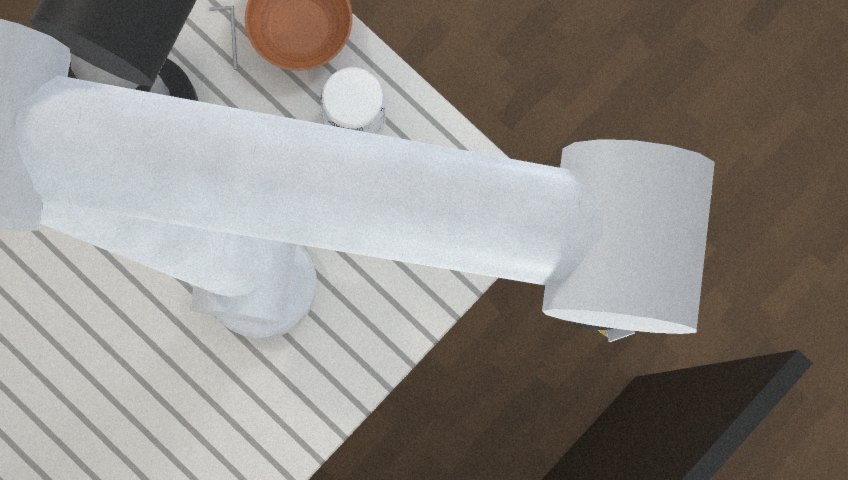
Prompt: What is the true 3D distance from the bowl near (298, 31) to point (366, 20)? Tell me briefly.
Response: Estimated: 0.67 m.

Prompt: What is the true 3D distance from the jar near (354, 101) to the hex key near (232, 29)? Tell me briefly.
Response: Estimated: 0.22 m.

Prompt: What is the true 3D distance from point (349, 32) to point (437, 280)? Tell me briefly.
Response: Estimated: 0.31 m.

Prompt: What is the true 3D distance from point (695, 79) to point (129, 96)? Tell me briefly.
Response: Estimated: 1.58 m.

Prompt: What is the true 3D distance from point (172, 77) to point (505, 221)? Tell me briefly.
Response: Estimated: 0.81 m.

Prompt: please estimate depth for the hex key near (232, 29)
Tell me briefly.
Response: Its depth is about 1.49 m.

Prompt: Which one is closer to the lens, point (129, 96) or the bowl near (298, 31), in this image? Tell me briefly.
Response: Looks like point (129, 96).

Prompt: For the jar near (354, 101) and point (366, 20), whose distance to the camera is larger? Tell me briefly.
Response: Point (366, 20).

